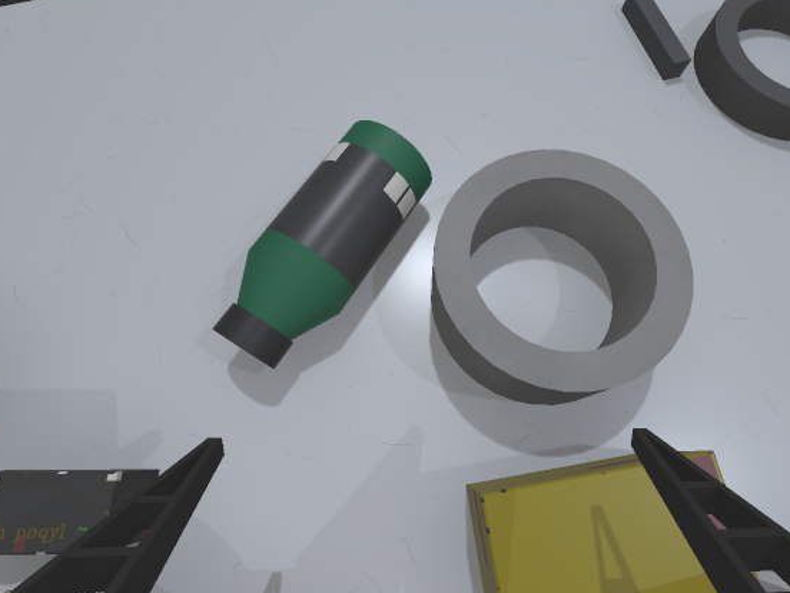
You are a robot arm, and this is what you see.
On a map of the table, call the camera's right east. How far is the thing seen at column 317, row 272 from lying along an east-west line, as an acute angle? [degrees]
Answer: 57
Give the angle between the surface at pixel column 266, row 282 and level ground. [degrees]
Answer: 26
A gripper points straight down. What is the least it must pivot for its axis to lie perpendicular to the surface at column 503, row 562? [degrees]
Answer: 1
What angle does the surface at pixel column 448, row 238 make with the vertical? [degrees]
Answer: 90
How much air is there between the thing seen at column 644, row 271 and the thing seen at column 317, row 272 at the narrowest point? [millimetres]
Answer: 19
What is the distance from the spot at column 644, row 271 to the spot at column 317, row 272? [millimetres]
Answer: 137
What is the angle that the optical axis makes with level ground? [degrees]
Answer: 72
